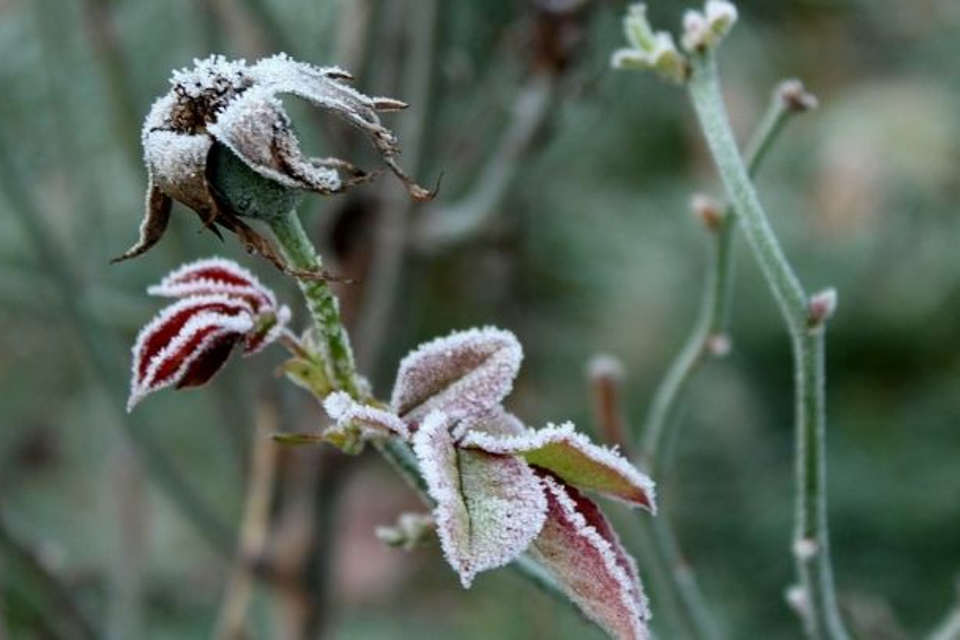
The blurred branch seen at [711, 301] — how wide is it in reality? 5 mm
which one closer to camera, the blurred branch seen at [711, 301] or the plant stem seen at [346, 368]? the plant stem
